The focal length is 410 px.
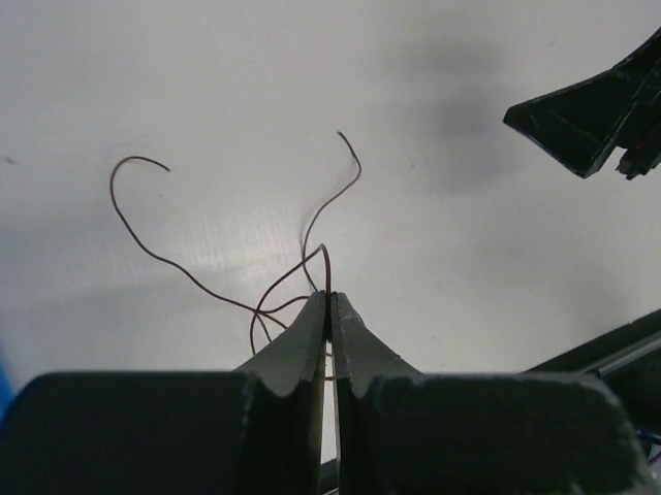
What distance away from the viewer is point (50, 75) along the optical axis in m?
0.254

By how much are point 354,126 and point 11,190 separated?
24.7cm

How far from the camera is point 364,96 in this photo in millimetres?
348

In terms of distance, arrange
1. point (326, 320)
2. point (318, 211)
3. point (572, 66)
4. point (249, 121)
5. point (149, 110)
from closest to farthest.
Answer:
point (326, 320) < point (149, 110) < point (249, 121) < point (318, 211) < point (572, 66)

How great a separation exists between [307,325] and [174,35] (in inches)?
10.66

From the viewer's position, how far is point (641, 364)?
0.502 metres

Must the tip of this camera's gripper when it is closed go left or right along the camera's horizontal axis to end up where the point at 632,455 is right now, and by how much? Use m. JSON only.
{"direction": "right", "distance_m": 0.024}

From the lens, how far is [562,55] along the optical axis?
1.485ft

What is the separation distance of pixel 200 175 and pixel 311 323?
0.715ft

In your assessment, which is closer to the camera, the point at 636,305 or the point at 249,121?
the point at 249,121

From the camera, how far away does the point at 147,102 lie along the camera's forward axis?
277 mm

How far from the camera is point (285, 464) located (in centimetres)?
5.3

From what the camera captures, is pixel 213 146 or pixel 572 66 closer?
pixel 213 146

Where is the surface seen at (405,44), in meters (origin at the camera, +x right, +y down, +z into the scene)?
(0.065, -0.190, 0.365)

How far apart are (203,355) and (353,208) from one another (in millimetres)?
165

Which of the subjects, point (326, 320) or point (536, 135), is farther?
point (536, 135)

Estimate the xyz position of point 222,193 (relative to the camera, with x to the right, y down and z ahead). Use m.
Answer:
(-0.082, -0.045, 0.298)

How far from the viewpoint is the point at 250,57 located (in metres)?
0.307

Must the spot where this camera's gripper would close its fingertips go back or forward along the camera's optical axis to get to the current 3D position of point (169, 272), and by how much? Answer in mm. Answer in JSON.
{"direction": "forward", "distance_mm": 134}

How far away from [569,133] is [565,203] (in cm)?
21.4

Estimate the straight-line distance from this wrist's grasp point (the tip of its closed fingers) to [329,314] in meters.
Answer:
0.029

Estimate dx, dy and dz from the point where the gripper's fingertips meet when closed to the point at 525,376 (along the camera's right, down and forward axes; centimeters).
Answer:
(1.8, -0.7, -11.6)

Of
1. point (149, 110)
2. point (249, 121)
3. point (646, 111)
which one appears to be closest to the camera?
point (646, 111)

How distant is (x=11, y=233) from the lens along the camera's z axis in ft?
0.807

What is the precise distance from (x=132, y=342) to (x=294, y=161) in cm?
17.7

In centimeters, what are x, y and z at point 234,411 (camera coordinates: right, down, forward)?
(-0.8, 1.2, 3.1)

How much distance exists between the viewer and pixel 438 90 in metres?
0.380
